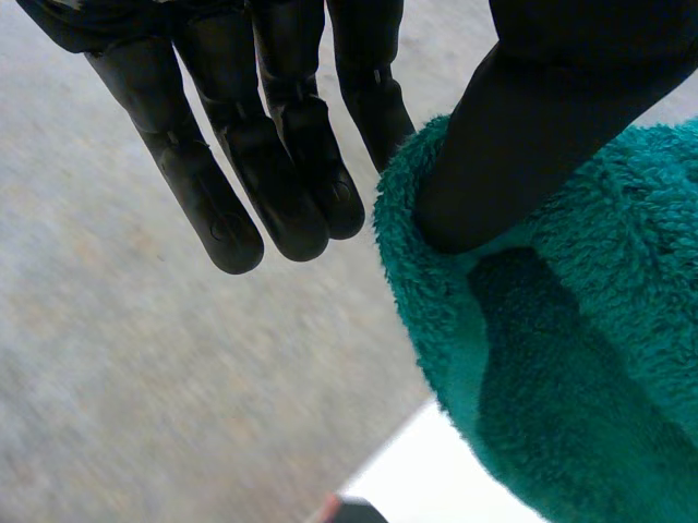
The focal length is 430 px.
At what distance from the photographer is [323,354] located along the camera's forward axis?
0.559m

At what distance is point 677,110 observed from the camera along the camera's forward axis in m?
0.704

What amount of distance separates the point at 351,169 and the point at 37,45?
406mm

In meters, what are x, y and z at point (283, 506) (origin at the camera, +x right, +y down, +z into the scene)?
(-0.085, 0.305, 0.538)

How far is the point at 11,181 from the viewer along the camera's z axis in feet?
1.623

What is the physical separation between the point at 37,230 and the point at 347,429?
1.474ft

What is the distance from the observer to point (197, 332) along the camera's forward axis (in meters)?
0.528

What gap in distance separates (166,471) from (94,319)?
20.2cm

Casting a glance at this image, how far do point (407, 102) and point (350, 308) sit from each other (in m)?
0.301

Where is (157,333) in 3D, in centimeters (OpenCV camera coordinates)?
(-23.4, 8.4, 51.9)

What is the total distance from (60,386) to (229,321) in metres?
0.203

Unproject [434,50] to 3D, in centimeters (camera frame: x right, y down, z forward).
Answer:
(12.2, -31.2, 61.7)

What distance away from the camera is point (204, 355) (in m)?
0.528

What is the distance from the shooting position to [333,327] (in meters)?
0.564

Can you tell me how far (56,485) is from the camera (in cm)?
48.7

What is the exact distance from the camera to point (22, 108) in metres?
0.501

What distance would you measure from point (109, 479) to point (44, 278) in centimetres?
24.9

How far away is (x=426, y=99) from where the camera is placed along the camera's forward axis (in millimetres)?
611
